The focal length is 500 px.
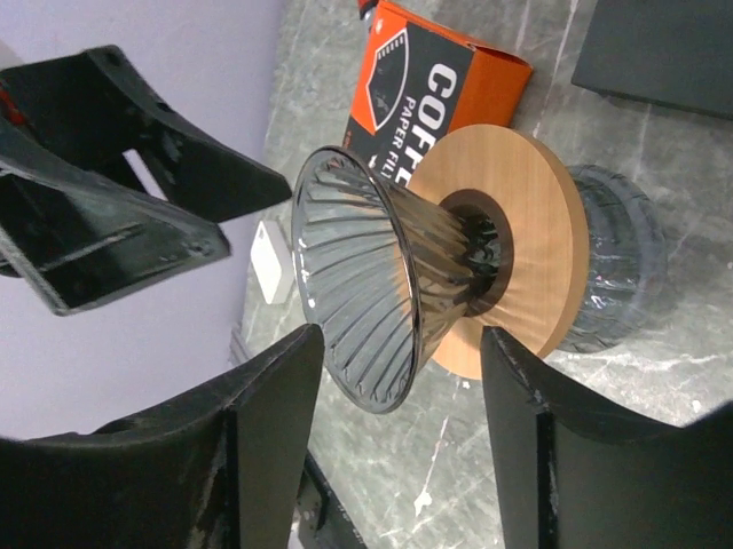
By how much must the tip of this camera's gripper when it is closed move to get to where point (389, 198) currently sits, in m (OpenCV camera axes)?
(-0.002, -0.045, 0.026)

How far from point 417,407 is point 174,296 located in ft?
1.696

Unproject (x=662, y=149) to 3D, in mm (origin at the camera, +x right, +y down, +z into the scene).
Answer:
(160, -68, 252)

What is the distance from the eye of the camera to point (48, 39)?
2.018ft

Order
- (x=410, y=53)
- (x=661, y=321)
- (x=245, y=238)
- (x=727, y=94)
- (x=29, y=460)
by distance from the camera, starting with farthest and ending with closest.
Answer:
1. (x=245, y=238)
2. (x=410, y=53)
3. (x=661, y=321)
4. (x=727, y=94)
5. (x=29, y=460)

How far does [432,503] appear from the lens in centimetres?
43.5

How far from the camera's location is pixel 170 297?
82.0cm

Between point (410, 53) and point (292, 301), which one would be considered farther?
point (292, 301)

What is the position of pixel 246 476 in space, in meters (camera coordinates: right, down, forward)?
(-0.020, 0.034, 0.086)

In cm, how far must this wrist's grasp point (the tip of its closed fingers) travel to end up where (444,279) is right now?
4.6

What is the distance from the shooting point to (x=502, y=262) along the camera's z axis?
0.214 m

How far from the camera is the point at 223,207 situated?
27.5 centimetres

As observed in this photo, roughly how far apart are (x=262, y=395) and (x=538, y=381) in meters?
0.052

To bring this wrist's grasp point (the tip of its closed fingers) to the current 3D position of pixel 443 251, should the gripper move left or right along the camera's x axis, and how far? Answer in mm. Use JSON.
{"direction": "right", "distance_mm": 19}

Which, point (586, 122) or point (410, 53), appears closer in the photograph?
point (586, 122)

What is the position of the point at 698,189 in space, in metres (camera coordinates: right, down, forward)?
(0.170, -0.044, 0.237)

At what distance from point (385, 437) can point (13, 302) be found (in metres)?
0.553

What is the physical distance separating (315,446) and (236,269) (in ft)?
1.131

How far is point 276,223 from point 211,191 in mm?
454

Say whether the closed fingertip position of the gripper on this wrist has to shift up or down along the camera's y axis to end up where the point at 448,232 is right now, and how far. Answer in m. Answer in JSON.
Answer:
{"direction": "up", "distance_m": 0.035}

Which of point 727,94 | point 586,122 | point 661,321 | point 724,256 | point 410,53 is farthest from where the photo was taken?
point 410,53

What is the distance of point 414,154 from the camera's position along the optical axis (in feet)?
1.171

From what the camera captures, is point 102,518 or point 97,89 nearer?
point 102,518

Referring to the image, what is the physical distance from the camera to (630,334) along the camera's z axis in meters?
0.271

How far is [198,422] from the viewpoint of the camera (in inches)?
3.07

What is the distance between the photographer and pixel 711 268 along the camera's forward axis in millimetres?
232

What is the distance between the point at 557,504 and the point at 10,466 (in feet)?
0.196
